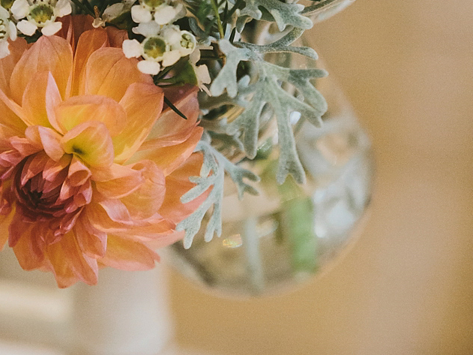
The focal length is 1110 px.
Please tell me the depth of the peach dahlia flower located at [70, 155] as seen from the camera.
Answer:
12.7 in
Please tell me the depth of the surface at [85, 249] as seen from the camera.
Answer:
12.9 in
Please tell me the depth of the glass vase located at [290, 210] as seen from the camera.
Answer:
17.0 in
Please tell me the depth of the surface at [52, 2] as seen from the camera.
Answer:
13.3 in
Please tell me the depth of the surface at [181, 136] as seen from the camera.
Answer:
13.3 in
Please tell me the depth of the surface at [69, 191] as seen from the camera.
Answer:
12.5 in
